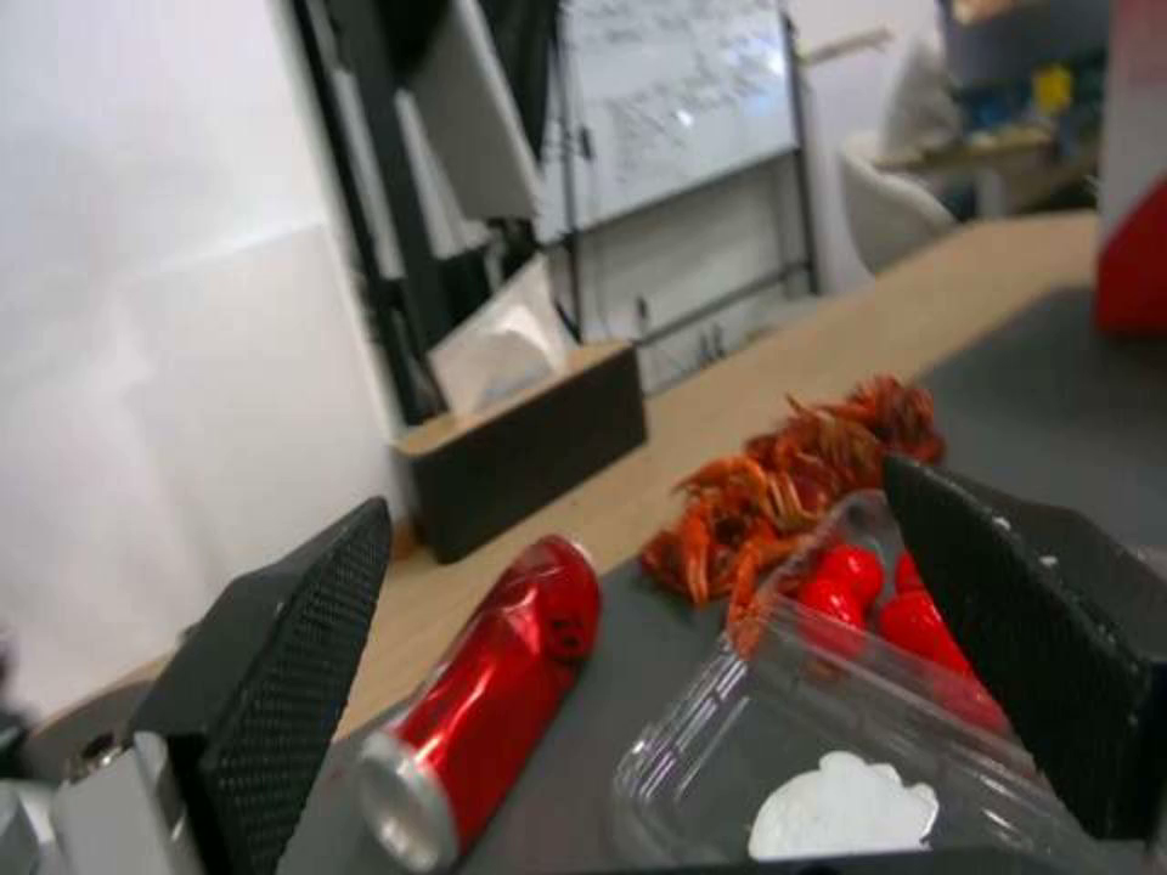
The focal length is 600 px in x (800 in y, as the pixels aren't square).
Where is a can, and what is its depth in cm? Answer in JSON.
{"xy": [439, 767], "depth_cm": 24.4}
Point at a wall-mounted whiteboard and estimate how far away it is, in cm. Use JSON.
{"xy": [678, 83], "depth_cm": 259.8}
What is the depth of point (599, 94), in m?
2.44
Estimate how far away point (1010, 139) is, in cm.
138.4
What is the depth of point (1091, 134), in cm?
125.3
